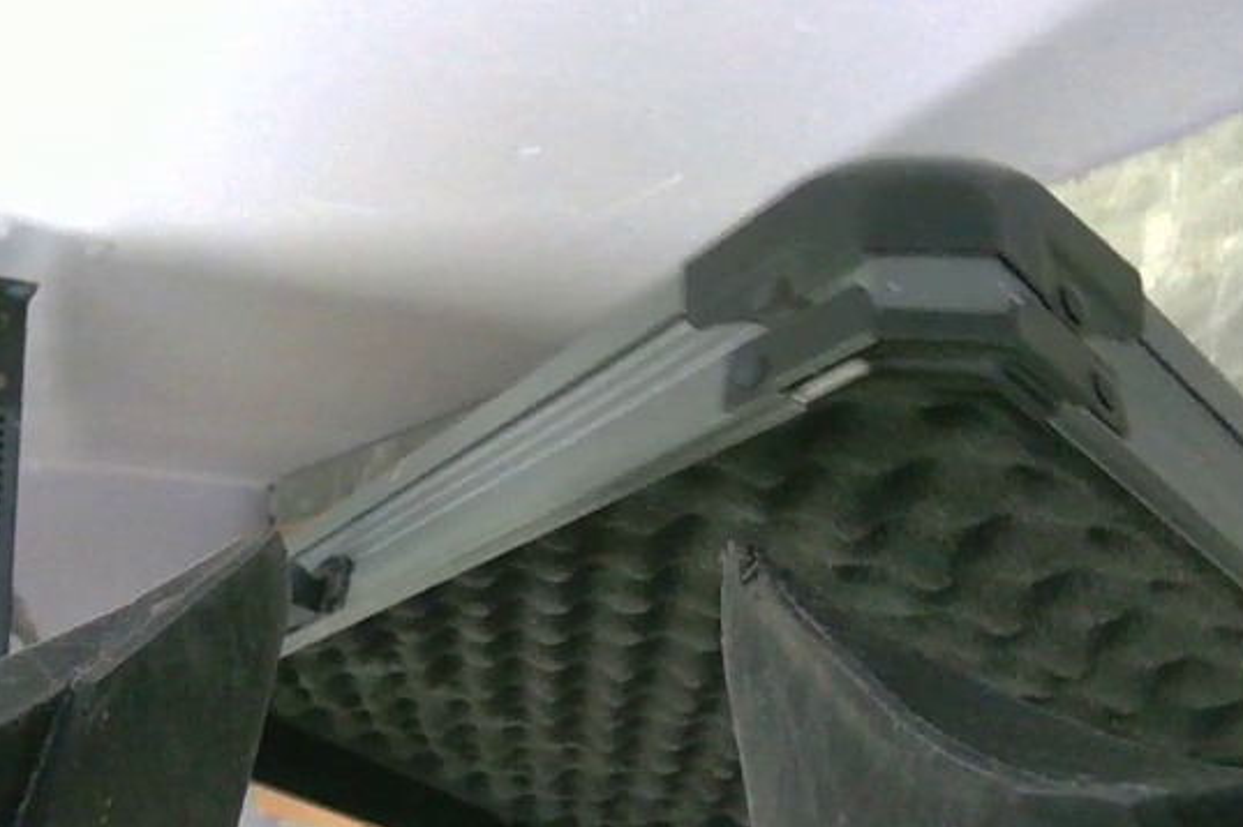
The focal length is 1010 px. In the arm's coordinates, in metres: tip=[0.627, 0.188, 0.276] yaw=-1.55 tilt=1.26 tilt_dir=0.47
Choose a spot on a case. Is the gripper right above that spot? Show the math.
Case: pixel (969, 495)
Spot straight below the gripper: (874, 568)
Gap right in the image ~ 0.024 m
Gap up in the image ~ 0.013 m
Image right, in the arm's axes = (cos(yaw), sin(yaw)) = (cos(-1.55), sin(-1.55)) = (0.021, -1.000)
Image up, in the arm's axes = (-sin(yaw), cos(yaw)) = (1.000, 0.021)
Move = gap right * image right + gap up * image up = 0.024 * (0.021, -1.000) + 0.013 * (1.000, 0.021) = (0.014, -0.024) m
New position = tip + move = (0.627, 0.188) + (0.014, -0.024) = (0.641, 0.164) m
Length of the move = sqrt(0.014**2 + (-0.024)**2) = 0.028 m
Lined up (within 0.02 m)? 0.028 >= 0.02, so no
